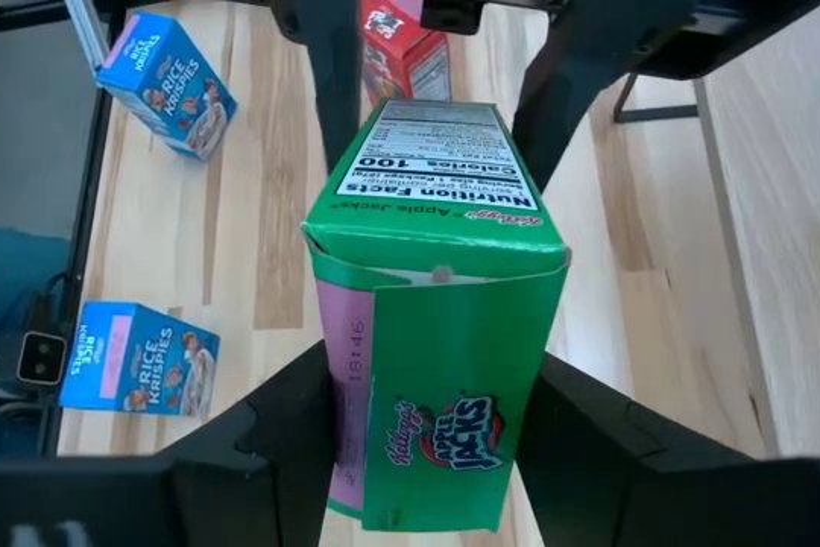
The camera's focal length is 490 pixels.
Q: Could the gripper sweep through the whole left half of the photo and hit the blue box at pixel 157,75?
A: Yes
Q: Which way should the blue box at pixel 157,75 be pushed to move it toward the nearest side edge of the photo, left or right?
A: Left
